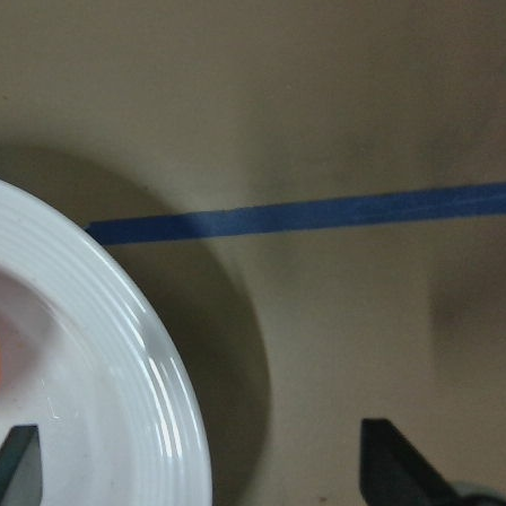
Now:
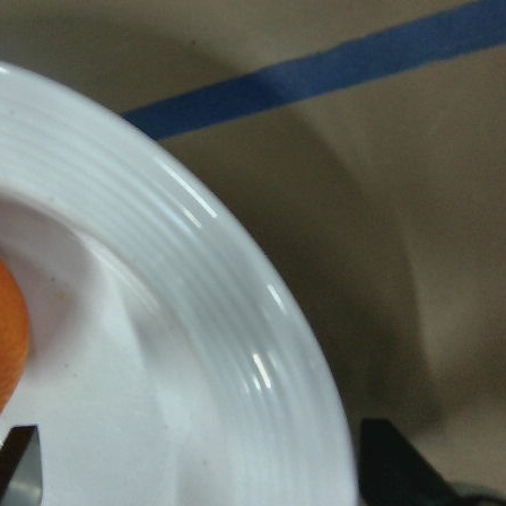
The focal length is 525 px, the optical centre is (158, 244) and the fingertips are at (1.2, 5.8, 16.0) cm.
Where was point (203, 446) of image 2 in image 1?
[112, 471]
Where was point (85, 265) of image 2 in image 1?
[46, 326]
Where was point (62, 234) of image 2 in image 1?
[36, 303]
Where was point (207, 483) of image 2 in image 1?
[111, 501]
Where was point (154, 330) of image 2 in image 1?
[89, 380]
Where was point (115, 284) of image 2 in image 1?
[66, 342]
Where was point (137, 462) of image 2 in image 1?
[58, 483]
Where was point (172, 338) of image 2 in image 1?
[101, 387]
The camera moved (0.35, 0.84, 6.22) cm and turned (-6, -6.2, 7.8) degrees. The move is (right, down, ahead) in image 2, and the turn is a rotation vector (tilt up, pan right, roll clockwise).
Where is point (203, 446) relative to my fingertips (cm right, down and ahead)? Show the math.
Same point in image 1: (112, 471)
Lens distortion: small
Without the rotation = (112, 471) rotated by (6, 6.2, -7.8) degrees = (196, 409)
Shift in y = 409 - 446 = -37 px
Pixels from centre = 409 - 244 = 165 px
Depth = (focal length * move down - pixels from centre * move ahead) / shift = (525 * 0.84 - 165 * 6.22) / (-37) = (441 - 1026.3) / (-37) = -585.3 / (-37) = 15.8 cm
Right of the camera = (x - centre x) * depth / focal length = (203 - 158) * 15.8 / 525 = 1.4 cm
Down from the camera = (y - centre y) * depth / focal length = (446 - 244) * 15.8 / 525 = 6.1 cm
Offset = (right, down, depth) - fingertips = (1.4, 6.1, 15.8) - (1.2, 5.8, 16.0) = (0.2, 0.3, -0.2) cm
Between the fingers? yes
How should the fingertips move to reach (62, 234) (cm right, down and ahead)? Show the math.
Same point in image 1: (36, 303)
Lens distortion: small
Without the rotation = (36, 303) rotated by (6, 6.2, -7.8) degrees = (100, 259)
Shift in x = 100 - 62 = 38 px
Pixels from centre = 100 - 158 = -58 px
Depth = (focal length * move right - pixels from centre * move ahead) / shift = (525 * 0.35 - (-58) * 6.22) / 38 = (183.75 - (-360.76)) / 38 = 544.51 / 38 = 14.3 cm
Right of the camera = (x - centre x) * depth / focal length = (62 - 158) * 14.3 / 525 = -2.6 cm
Down from the camera = (y - centre y) * depth / focal length = (234 - 244) * 14.3 / 525 = -0.3 cm
Offset = (right, down, depth) - fingertips = (-2.6, -0.3, 14.3) - (1.2, 5.8, 16.0) = (-3.8, -6.1, -1.7) cm
Between the fingers? no
